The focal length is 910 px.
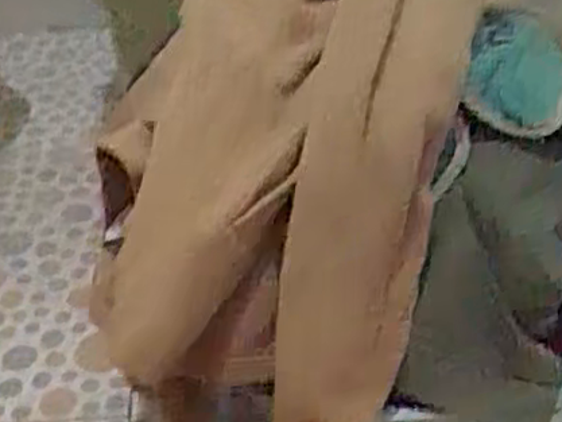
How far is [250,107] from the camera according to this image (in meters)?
0.477

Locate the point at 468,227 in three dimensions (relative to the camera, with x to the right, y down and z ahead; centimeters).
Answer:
(9.9, 0.9, 47.9)

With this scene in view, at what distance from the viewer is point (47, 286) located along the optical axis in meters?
0.713

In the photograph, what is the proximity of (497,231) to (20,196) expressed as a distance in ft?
1.523

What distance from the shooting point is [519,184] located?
480 millimetres

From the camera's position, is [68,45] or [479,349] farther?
[68,45]

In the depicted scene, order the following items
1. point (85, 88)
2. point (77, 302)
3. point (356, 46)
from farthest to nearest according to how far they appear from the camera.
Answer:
point (85, 88) > point (77, 302) > point (356, 46)

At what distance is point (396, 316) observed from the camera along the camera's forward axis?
461 mm

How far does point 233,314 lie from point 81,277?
0.900 feet

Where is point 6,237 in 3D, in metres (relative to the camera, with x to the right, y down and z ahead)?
(-0.224, 0.022, 0.752)

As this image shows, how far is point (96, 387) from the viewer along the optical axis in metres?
0.640

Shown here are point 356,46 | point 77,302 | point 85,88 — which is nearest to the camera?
point 356,46

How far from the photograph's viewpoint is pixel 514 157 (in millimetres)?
481

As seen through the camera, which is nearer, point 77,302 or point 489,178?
point 489,178

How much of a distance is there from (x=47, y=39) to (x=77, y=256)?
35.6cm

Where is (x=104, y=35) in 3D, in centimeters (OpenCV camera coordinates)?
(-18.6, -18.5, 97.9)

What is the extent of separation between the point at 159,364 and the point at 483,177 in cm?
19.7

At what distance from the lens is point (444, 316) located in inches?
19.01

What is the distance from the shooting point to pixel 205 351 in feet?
1.556

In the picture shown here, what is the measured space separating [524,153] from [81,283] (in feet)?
1.207

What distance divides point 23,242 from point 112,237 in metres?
0.276

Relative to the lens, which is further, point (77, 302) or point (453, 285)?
point (77, 302)

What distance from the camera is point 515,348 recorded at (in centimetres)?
49.1
